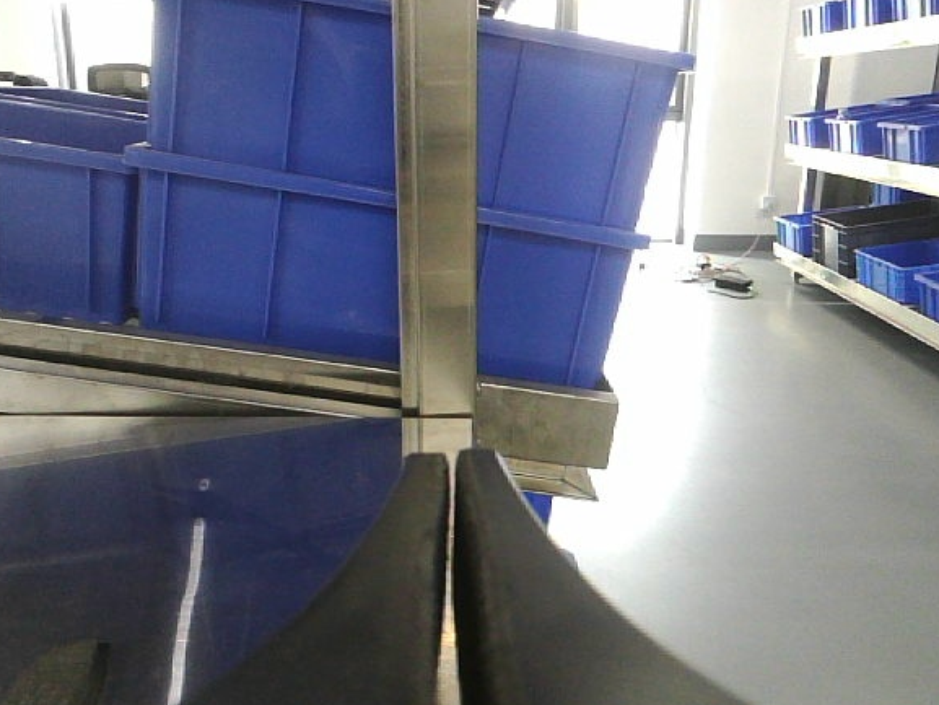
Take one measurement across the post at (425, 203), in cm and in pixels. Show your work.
True span ≈ 6.1 cm
Edge pixels: (397, 203), (476, 203)
Apparent span = 476 - 397 = 79 px
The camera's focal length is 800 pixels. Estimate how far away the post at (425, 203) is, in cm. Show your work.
Depth = focal length * true span / apparent span = 800 * 6.1 / 79 = 61.8 cm
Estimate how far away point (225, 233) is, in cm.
72.3
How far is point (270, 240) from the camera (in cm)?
72.3
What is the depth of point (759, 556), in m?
1.905
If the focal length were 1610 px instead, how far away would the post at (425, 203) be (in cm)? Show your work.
Depth = focal length * true span / apparent span = 1610 * 6.1 / 79 = 124.3 cm
